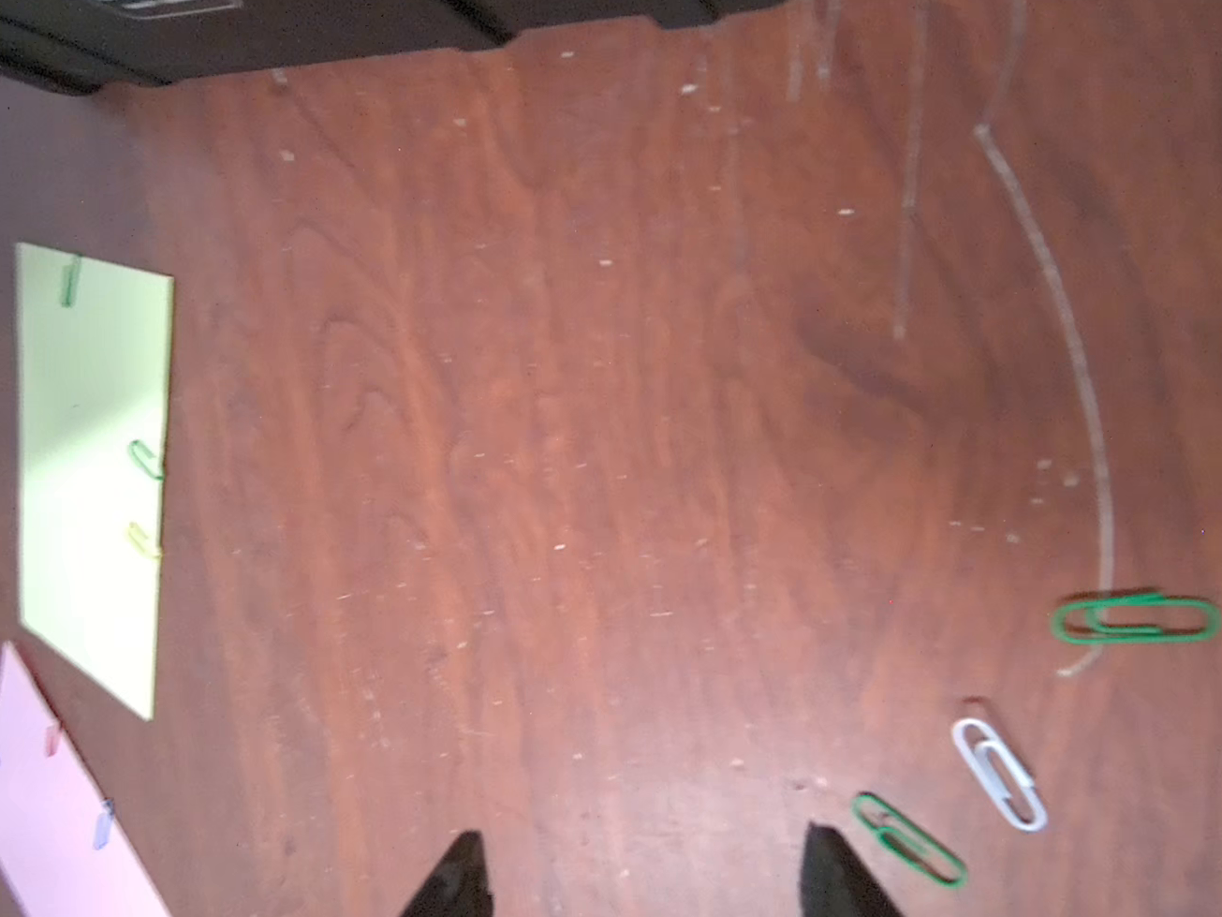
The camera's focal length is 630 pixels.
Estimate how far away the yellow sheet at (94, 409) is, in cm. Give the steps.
True span ~ 20.3 cm
Edge pixels: (94, 260), (94, 677)
Span in pixels = 677 - 260 = 417 px
Distance = focal length * true span / span in pixels = 630 * 20.3 / 417 = 30.7 cm
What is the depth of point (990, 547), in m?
0.142
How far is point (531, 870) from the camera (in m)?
0.212
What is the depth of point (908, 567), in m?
0.150
